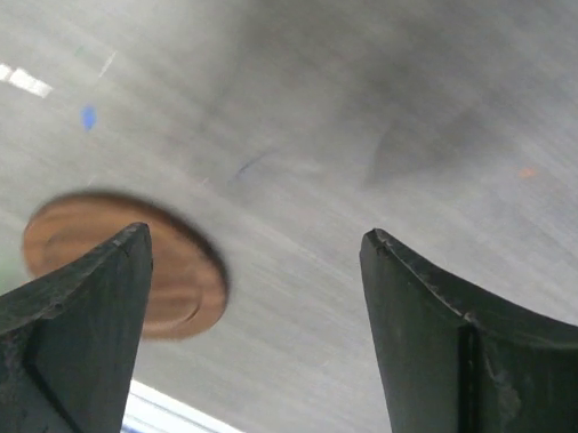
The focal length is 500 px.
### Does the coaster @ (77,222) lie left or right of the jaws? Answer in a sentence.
With respect to the fingers, the coaster @ (77,222) is located on the left.

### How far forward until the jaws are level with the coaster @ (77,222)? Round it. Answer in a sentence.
In the pointing direction, the distance still to close between the jaws and the coaster @ (77,222) is 3 cm.

